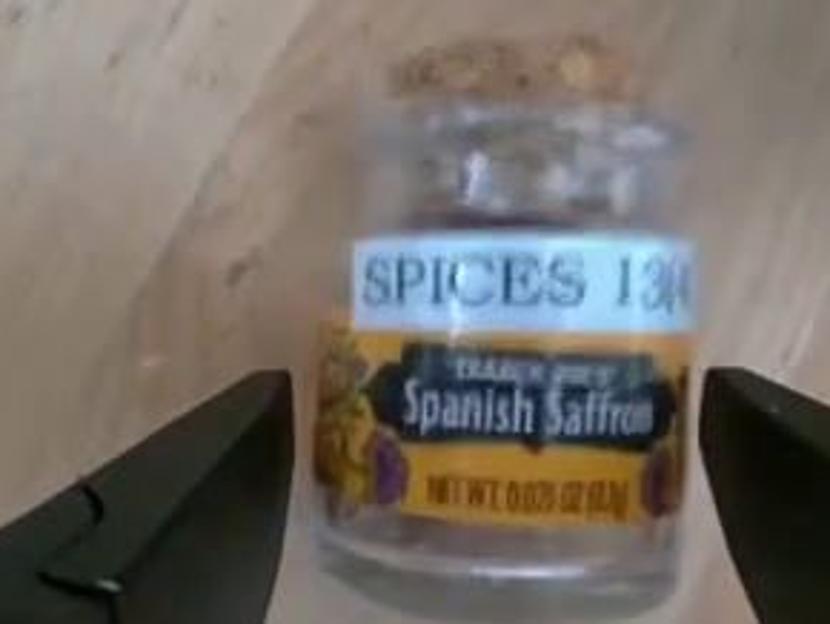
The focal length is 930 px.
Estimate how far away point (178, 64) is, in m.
0.116
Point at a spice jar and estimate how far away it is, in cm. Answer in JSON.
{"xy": [499, 439], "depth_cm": 8.8}
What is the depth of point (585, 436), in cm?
8.9
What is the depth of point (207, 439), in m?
0.084
